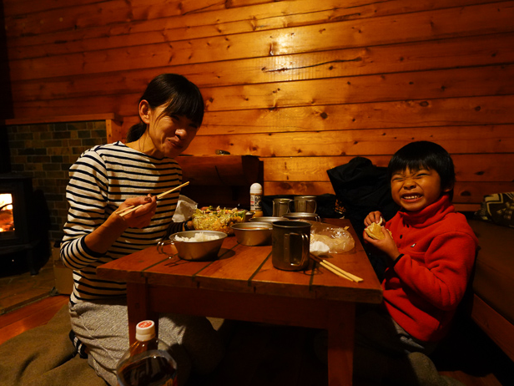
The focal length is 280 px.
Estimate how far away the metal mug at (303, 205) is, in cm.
181.2
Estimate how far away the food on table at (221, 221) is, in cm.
127.0
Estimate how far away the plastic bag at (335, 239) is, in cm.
102.1
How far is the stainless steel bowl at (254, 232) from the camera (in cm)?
105.8
